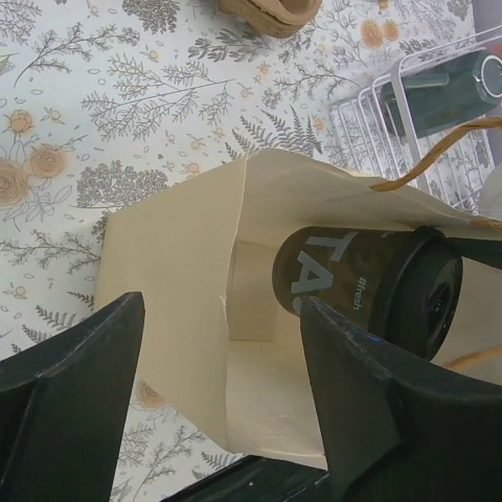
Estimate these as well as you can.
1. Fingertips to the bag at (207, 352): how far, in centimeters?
Distance is 3.3 centimeters.
